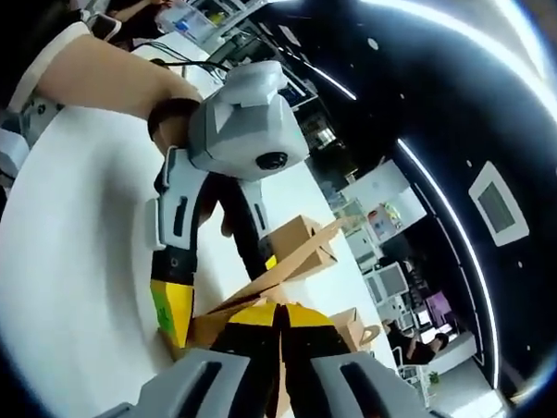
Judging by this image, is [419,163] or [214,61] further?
[419,163]

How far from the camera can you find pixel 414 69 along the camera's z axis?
5.432ft

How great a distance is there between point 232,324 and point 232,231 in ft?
0.388

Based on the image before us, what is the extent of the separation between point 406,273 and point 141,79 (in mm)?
2897

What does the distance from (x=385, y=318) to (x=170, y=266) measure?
3.095 meters

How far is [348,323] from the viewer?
0.253 m

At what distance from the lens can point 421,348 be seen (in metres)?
1.341

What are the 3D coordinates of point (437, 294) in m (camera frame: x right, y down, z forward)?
(2.454, 1.318, 2.050)

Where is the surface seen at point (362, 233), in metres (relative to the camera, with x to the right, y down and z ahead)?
(1.351, 0.393, 2.934)

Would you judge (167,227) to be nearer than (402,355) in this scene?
Yes

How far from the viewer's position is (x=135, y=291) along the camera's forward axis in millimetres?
128

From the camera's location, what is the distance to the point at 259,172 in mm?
149

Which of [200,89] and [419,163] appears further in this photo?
[419,163]

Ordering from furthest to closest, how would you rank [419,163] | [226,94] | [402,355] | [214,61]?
[419,163]
[402,355]
[214,61]
[226,94]

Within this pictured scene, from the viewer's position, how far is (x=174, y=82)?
131 millimetres

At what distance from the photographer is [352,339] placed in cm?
23.3

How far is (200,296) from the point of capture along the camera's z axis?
186 millimetres

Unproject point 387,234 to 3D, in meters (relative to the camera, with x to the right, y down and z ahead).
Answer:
(2.156, 0.500, 3.429)

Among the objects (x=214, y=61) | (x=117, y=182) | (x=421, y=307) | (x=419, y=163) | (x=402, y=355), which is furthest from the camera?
(x=419, y=163)

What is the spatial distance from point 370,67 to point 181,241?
4.009 m

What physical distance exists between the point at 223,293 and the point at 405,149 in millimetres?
4455

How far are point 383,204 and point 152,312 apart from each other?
4148 millimetres

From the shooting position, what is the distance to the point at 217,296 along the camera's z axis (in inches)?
8.09
